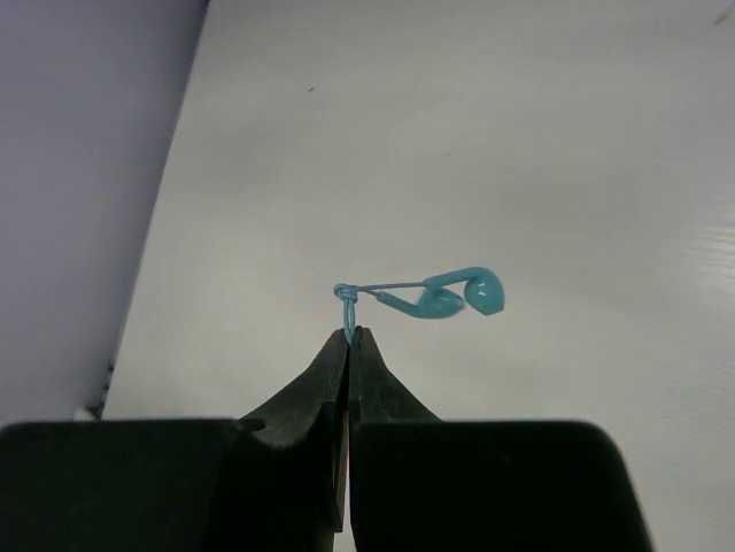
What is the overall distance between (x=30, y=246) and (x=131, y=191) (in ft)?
0.519

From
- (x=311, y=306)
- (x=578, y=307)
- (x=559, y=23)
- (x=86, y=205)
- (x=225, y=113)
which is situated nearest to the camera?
(x=578, y=307)

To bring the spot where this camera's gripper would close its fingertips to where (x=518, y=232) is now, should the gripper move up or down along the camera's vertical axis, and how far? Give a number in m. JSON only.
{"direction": "up", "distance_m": 0.052}

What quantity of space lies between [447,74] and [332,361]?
0.339 m

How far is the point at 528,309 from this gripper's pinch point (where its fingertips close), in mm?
194

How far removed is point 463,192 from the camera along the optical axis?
1.154 ft

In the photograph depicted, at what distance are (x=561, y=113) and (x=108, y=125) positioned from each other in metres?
0.636

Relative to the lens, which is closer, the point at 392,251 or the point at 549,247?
the point at 549,247

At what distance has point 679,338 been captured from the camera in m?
0.253

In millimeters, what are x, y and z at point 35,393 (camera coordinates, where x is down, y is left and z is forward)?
(167, 490, 657)

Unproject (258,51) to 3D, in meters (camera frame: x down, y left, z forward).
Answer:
(-0.281, 0.137, 0.556)

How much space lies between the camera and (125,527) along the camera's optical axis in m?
0.029

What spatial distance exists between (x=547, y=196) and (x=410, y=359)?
0.156 m

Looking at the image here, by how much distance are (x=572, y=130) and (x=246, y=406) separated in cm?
38.2

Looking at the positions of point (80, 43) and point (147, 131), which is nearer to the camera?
point (80, 43)

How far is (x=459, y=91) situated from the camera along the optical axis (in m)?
0.370

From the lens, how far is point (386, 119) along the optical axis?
412 mm

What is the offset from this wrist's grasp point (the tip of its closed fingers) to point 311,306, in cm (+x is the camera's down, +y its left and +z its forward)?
(0.6, 4.9, 27.9)

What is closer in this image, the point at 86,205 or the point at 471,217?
the point at 471,217

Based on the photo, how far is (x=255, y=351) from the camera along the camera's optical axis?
18.32 inches

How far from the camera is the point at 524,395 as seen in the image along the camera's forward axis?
11.76 inches

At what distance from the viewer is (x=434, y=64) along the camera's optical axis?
1.280ft

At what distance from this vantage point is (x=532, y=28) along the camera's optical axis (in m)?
0.340

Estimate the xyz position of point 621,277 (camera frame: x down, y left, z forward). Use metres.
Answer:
(-0.001, -0.154, 0.276)

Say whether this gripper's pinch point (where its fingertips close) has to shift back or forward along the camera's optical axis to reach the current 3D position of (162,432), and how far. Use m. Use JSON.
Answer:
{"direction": "back", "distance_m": 0.116}

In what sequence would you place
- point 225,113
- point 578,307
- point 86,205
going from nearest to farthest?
point 578,307 < point 225,113 < point 86,205

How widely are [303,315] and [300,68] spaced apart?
0.909ft
